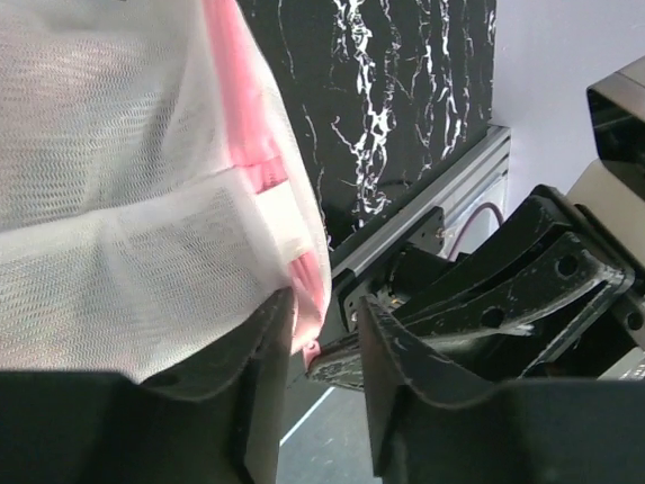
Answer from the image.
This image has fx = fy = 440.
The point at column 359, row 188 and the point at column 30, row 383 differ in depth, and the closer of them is the point at column 30, row 383.
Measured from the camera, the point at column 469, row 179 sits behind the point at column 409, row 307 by 0.422 m.
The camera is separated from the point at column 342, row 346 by 0.186 m.
